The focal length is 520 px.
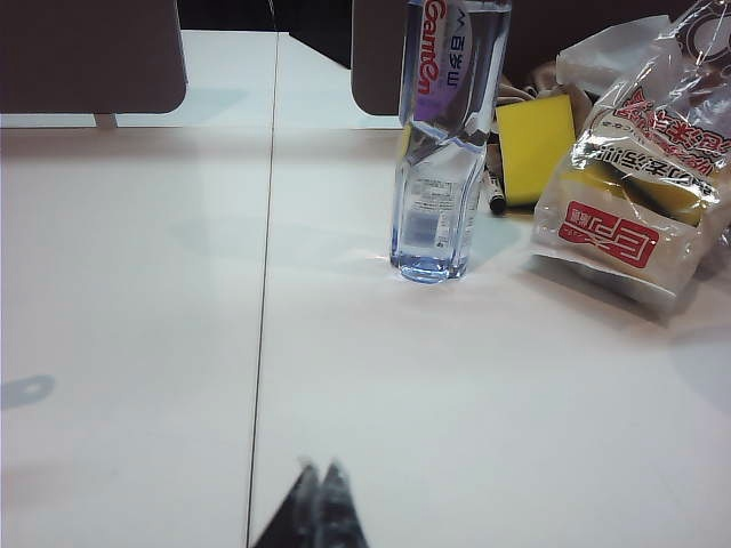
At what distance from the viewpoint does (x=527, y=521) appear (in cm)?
23.4

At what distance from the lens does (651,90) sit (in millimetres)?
391

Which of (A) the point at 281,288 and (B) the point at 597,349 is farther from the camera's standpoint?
(A) the point at 281,288

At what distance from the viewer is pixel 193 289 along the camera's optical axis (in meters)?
0.37

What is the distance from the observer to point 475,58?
30.4cm

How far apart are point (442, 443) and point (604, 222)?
200mm

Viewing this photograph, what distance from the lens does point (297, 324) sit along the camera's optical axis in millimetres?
342

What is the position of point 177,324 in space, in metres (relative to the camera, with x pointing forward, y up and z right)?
(0.336, -0.034, -0.126)

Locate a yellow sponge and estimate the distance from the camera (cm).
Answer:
(536,142), 49.1 cm

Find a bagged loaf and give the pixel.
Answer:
[640,194]

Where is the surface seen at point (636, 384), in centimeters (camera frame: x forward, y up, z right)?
(30.9, -6.6, 15.7)

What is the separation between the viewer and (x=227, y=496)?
9.35 inches

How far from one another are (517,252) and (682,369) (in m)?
0.15

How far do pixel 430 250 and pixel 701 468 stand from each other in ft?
0.68

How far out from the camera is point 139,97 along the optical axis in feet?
2.02

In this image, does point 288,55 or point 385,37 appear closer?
point 385,37

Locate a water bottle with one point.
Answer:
[446, 137]

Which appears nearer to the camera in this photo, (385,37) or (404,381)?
(404,381)

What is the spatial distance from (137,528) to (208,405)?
70 millimetres

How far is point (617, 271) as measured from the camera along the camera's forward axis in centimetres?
35.9
